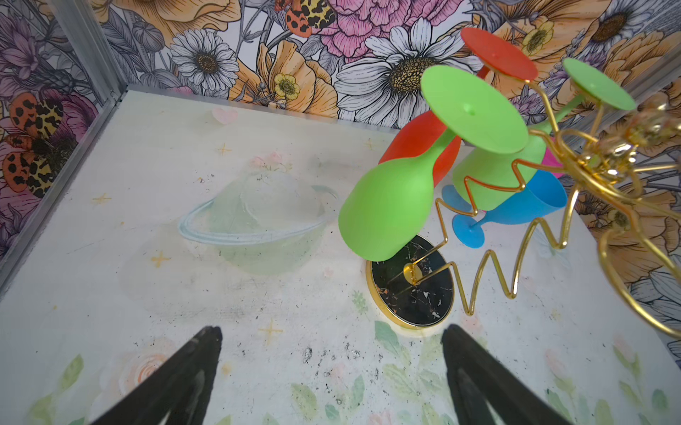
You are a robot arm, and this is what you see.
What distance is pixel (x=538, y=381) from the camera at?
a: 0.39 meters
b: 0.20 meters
a: 0.39 meters
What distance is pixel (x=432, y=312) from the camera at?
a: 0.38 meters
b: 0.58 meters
a: 0.38 meters
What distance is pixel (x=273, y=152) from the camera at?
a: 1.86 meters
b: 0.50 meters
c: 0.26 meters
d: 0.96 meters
b: 0.50 meters
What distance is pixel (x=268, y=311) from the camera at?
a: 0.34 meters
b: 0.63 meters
a: 0.34 meters
